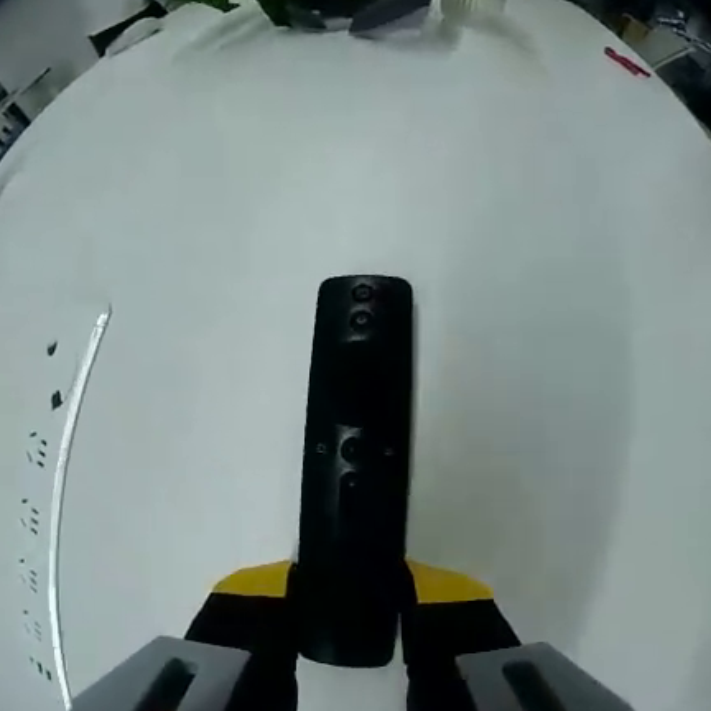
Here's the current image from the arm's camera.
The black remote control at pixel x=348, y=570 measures 0.036 m across.
